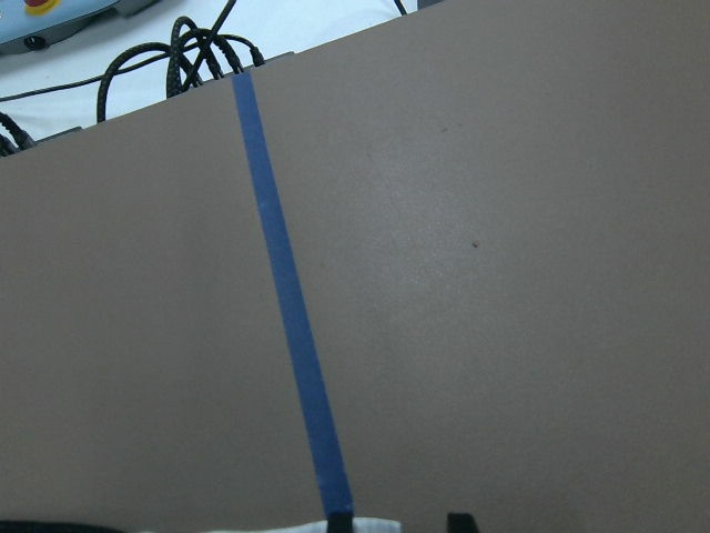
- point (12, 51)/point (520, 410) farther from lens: point (12, 51)
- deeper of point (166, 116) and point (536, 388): point (166, 116)
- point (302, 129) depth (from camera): 24.5 cm
